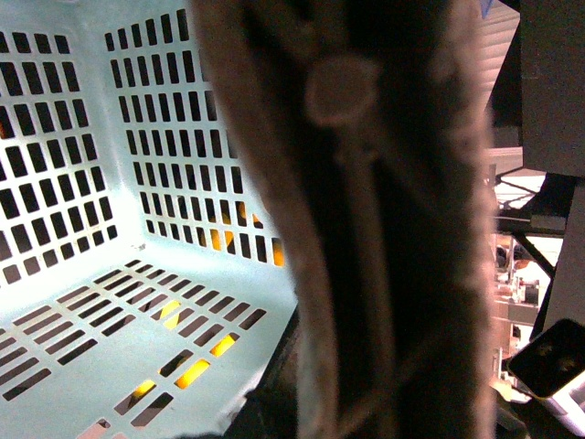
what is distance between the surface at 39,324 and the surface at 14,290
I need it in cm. Roughly 3.2cm.
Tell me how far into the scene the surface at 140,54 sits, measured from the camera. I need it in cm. Close to 26.3cm.
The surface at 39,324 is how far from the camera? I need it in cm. Depth: 26.2cm.
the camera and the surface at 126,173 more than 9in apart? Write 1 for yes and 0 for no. 1
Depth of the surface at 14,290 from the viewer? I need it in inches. 10.4in.
